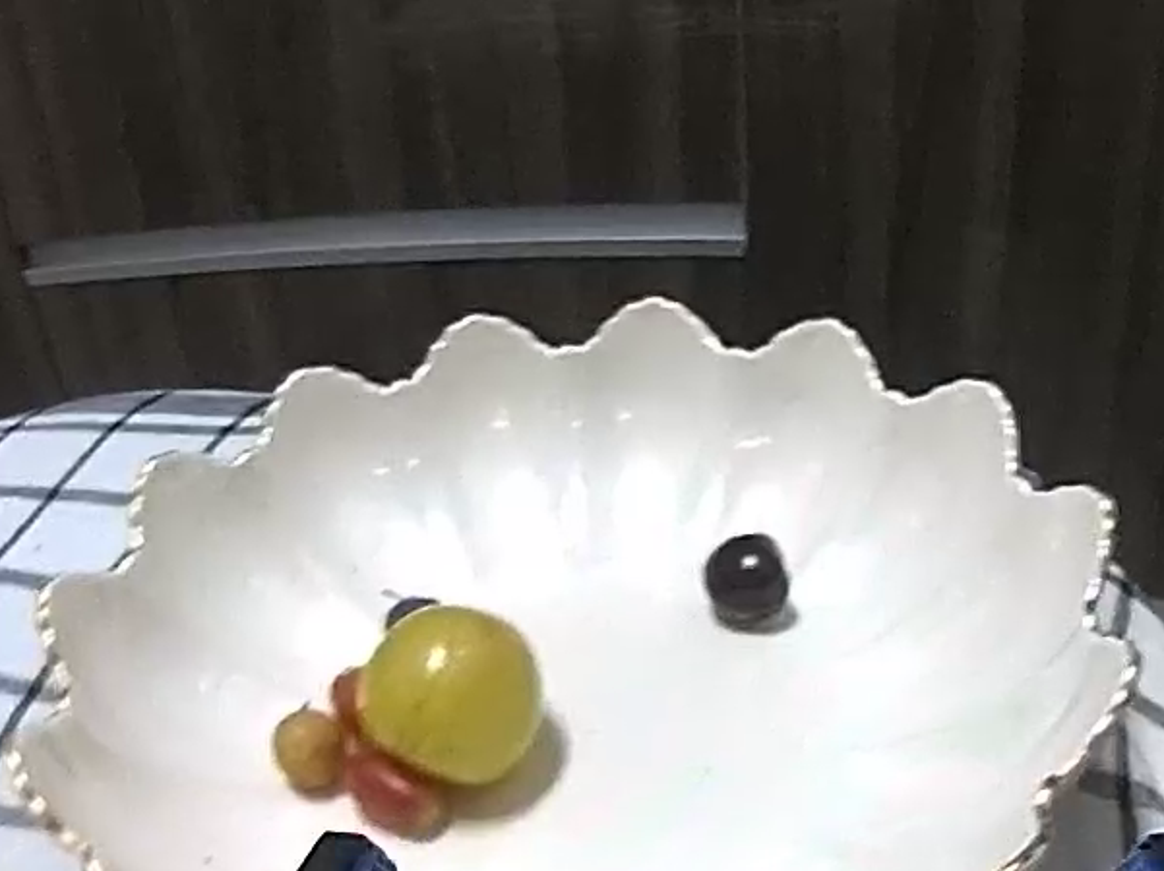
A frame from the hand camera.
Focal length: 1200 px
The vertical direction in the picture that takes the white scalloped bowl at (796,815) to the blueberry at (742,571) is up.
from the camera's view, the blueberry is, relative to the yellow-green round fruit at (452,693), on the right.
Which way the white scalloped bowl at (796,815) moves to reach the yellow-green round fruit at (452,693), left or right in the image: left.
